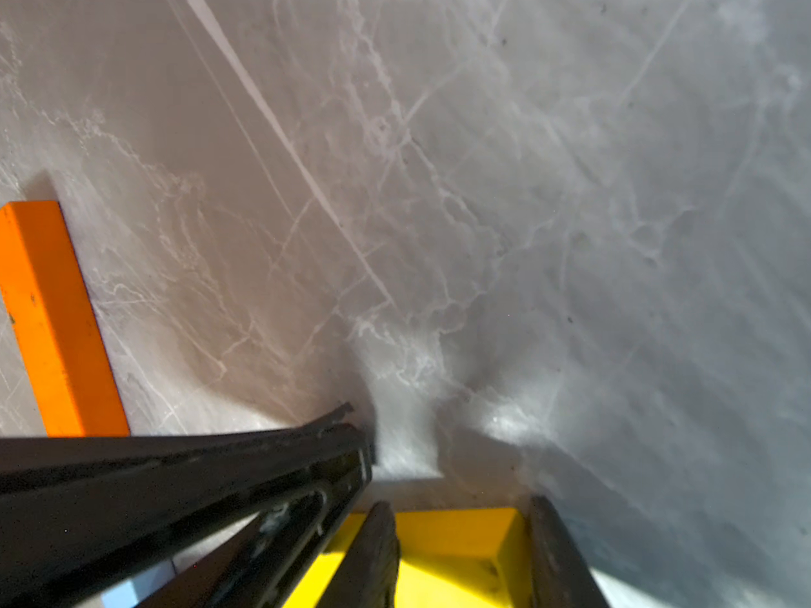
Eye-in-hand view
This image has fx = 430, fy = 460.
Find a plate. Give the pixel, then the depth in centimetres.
This image doesn't seem to have a plate in it.
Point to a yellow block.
(461, 570)
